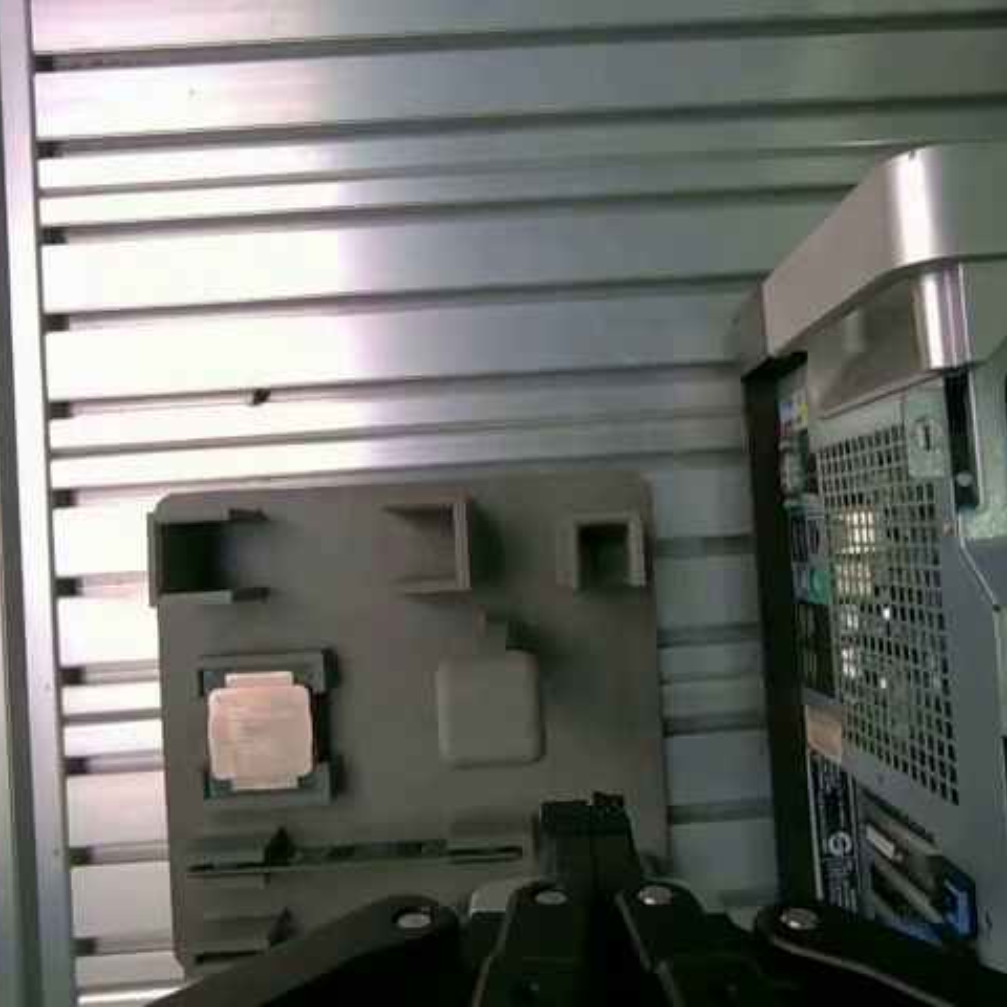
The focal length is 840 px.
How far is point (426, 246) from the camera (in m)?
0.378
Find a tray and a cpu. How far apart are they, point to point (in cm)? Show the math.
Tray: at (395, 632), depth ≈ 36.5 cm
Cpu: at (261, 731), depth ≈ 34.8 cm
Gap across the image ≈ 6.6 cm
Depth gap = 36.5 - 34.8 = 1.7 cm
Total distance = sqrt(gap across the image^2 + depth gap^2) = sqrt(6.6^2 + 1.7^2) = 6.8 cm
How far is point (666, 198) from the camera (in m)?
0.381
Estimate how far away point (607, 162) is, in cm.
38.0
